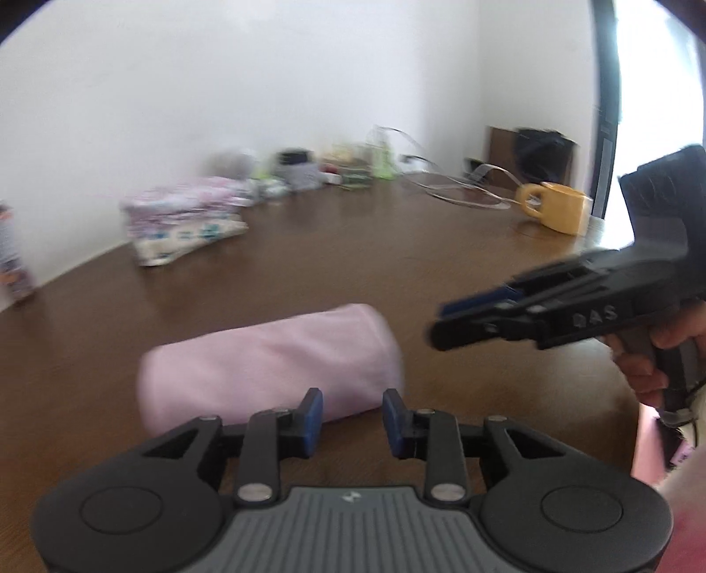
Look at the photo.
> Which would the camera see as farther away: point 249,246 or the rolled pink cloth at 269,366?
point 249,246
> Work out how far the yellow mug at 556,207 is from the camera's viewpoint.
49.8 centimetres
> What distance is point 591,273 from the camera at?
14.1 centimetres
> How much extra distance from the camera does point 258,129 have compared with point 159,429?
51.6 centimetres
> Which is farther away in this picture, point 118,175 or point 411,168?
point 411,168
